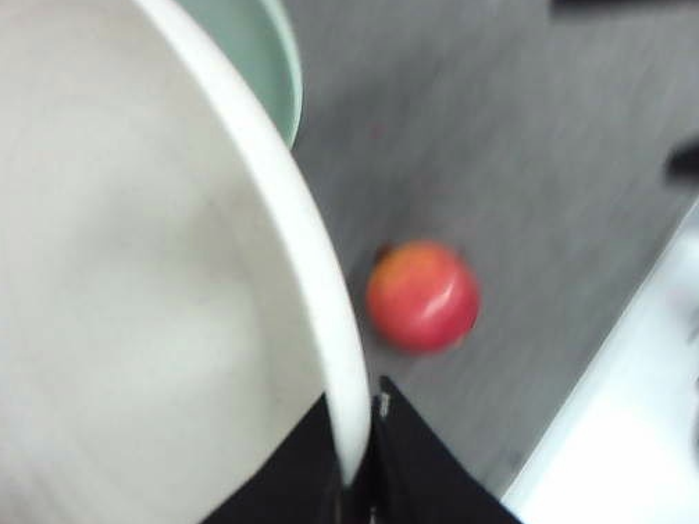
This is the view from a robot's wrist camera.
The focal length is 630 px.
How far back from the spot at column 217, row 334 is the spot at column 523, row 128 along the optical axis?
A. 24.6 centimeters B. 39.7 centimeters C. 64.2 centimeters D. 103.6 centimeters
B. 39.7 centimeters

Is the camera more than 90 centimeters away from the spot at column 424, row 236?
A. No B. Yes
A. No

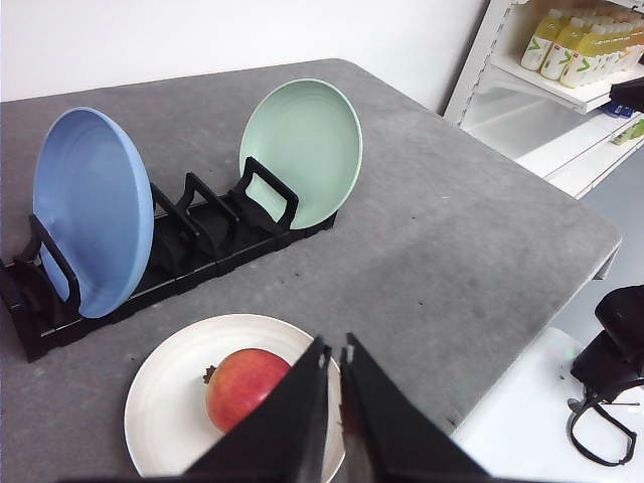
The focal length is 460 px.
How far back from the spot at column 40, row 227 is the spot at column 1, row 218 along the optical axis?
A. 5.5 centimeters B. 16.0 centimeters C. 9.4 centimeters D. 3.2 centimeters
C. 9.4 centimeters

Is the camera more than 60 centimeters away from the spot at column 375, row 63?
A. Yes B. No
A. Yes

